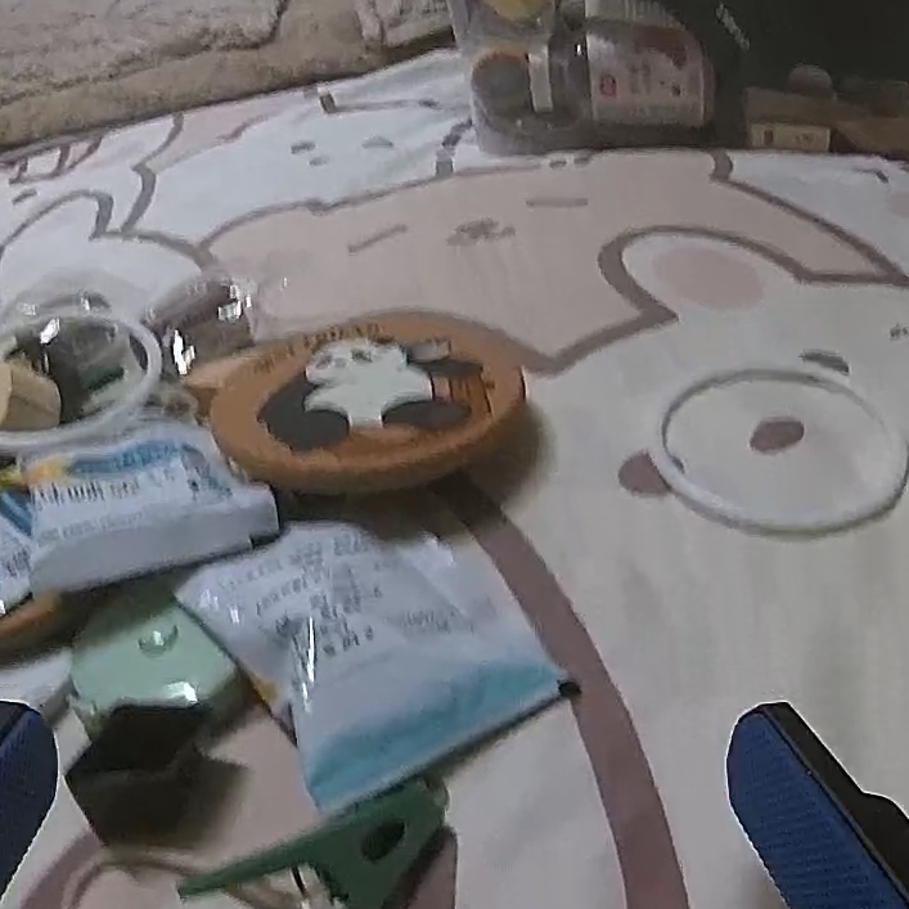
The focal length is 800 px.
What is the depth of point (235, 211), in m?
0.470
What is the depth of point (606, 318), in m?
0.295
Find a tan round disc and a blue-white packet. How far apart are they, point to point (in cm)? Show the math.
Tan round disc: at (378, 400), depth ≈ 23.1 cm
Blue-white packet: at (364, 638), depth ≈ 16.7 cm
Difference in the image plane ≈ 5.7 cm
Depth difference = 23.1 − 16.7 = 6.4 cm
Straight-line distance = √(difference in the image plane² + depth difference²) = √(5.7² + 6.4²) = 8.6 cm
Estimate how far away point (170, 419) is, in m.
0.261
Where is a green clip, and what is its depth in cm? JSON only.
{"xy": [372, 846], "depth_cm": 13.7}
